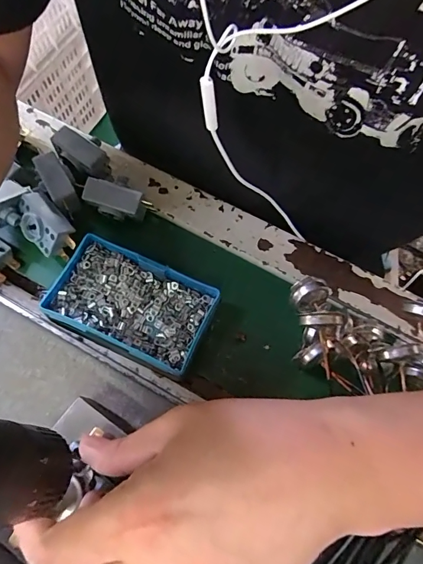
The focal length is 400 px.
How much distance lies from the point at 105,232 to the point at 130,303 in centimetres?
7.5

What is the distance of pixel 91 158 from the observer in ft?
1.08

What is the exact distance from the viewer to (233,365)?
1.018 feet

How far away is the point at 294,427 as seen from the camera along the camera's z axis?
0.552 feet

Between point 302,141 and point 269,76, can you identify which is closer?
point 269,76

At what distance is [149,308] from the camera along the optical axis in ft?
1.03

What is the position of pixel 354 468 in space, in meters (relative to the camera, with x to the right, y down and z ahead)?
(0.054, 0.071, 0.154)

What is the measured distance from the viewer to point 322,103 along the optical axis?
24.6 centimetres

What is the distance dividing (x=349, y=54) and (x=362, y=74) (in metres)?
0.01

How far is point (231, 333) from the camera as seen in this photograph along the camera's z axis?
12.72 inches

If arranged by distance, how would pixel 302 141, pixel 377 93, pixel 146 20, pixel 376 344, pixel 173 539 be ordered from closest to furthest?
pixel 173 539 < pixel 377 93 < pixel 146 20 < pixel 376 344 < pixel 302 141

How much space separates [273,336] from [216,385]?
0.194ft

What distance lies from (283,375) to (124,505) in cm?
17.3

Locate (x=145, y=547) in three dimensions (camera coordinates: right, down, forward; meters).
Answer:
(-0.024, 0.097, 0.147)

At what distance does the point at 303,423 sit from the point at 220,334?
15.9 centimetres

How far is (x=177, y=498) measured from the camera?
15.0 cm

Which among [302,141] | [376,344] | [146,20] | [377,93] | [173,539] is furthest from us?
[302,141]

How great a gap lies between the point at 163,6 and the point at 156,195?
0.15 metres

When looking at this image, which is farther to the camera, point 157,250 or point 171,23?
point 157,250

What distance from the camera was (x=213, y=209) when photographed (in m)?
0.35

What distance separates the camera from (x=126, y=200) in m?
0.32

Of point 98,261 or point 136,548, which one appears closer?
point 136,548

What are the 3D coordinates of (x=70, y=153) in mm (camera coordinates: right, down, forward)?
(-116, -106, 333)
